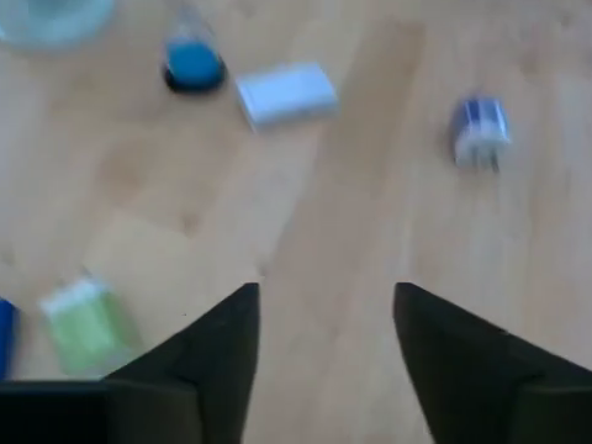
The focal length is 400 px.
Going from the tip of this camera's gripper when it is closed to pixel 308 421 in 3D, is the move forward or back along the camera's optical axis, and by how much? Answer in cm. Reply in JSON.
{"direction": "forward", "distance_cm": 7.0}

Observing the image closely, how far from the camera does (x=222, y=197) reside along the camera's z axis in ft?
0.773

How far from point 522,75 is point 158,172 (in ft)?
0.927

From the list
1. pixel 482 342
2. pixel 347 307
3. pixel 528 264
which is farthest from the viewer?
pixel 528 264

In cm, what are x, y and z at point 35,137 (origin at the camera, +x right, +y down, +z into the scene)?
(-16.5, -5.3, 24.8)

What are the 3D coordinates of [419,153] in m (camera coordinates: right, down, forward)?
(0.082, -0.045, 0.265)

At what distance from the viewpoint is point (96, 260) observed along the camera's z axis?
0.210m

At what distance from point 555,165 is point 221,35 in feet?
0.852

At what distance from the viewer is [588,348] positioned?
0.677 feet

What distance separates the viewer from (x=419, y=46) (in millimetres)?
323

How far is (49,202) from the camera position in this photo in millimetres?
225

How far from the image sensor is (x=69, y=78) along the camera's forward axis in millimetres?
277

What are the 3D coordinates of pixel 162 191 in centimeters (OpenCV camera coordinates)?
(-7.9, -1.8, 23.5)

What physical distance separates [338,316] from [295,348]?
0.028m

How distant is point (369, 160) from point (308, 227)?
6.4 centimetres

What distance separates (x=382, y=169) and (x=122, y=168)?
0.161 m

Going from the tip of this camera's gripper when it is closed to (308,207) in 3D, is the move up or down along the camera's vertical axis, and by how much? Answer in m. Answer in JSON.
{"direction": "up", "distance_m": 0.029}

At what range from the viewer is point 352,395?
0.187 metres

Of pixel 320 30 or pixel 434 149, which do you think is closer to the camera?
pixel 434 149

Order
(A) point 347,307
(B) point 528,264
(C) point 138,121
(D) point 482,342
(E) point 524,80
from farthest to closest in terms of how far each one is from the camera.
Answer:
(E) point 524,80
(C) point 138,121
(B) point 528,264
(A) point 347,307
(D) point 482,342

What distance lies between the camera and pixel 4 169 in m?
0.235

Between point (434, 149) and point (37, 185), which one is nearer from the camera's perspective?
point (37, 185)

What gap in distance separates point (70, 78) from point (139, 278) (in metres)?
0.166

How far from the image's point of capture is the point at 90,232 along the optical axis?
0.715ft

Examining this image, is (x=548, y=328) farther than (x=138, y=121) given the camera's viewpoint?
No

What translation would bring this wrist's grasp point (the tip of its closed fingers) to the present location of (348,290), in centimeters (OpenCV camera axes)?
(2.0, 1.6, 10.3)

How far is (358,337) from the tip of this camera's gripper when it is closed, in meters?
0.101
